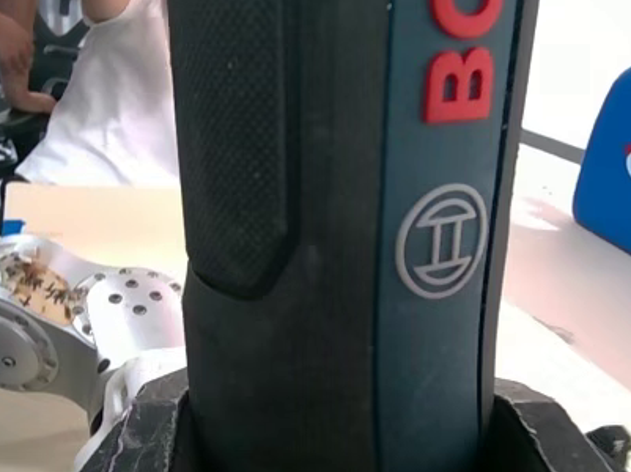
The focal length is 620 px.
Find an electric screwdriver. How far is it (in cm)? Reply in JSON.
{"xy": [348, 76], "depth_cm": 5.4}
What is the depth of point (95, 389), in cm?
24.5
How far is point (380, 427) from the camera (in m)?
0.06
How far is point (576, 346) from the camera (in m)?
0.46
